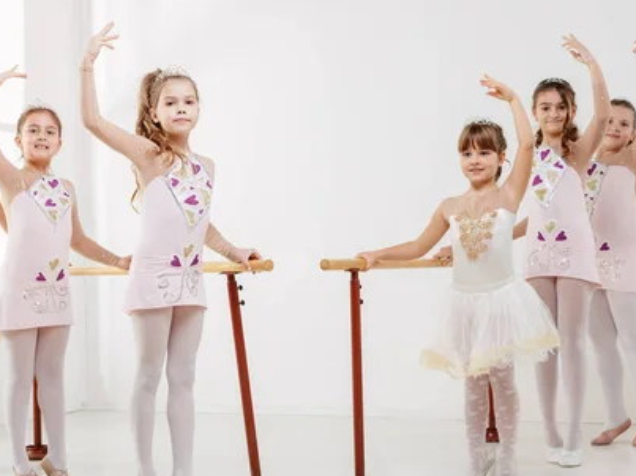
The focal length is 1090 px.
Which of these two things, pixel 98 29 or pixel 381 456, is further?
pixel 98 29

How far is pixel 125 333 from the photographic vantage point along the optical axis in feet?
20.3

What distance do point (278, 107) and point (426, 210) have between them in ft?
3.26

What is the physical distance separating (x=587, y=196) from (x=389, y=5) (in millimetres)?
1640

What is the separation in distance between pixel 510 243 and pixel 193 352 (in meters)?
1.15

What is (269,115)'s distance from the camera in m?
5.89

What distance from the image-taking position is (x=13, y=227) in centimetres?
374

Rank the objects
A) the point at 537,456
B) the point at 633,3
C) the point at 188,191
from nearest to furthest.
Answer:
the point at 188,191 → the point at 537,456 → the point at 633,3

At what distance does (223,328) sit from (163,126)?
8.77 feet

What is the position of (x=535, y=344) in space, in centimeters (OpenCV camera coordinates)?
(70, 35, 355)

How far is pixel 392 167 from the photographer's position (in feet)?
18.6

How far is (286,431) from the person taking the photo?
5142 millimetres

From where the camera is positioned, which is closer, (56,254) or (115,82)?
(56,254)

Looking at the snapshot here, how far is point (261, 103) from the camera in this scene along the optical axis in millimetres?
5910

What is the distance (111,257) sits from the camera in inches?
152

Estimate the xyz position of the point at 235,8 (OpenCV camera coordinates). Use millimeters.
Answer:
(-452, -1263, 5985)

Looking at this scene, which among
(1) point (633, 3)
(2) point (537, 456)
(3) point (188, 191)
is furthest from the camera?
(1) point (633, 3)

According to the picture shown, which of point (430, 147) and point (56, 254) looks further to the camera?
point (430, 147)

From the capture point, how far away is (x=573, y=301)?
416 cm

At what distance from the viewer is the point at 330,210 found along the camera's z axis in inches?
227

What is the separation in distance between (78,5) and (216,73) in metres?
1.00

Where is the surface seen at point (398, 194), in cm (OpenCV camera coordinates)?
(41, -22, 565)

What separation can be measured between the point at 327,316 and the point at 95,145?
173cm
